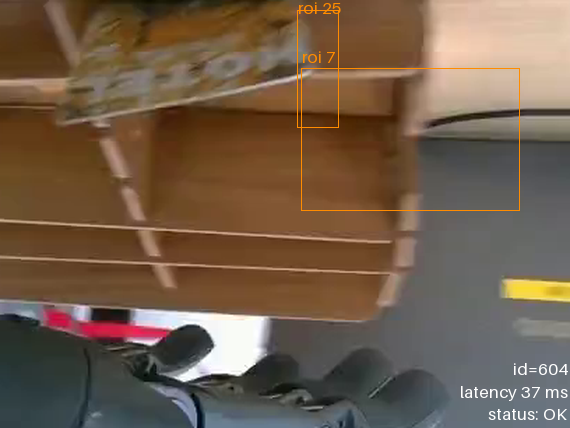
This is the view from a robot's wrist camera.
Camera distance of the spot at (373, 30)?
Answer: 18.3 centimeters
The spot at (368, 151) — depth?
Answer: 24.9 centimeters
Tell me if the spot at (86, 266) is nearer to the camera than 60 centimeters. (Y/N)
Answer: Y
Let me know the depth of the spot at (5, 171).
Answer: 25.6 centimeters
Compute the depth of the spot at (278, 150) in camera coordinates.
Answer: 25.0 centimeters
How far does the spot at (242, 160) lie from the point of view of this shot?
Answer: 24.9 centimeters
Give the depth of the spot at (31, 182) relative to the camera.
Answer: 25.3 centimeters
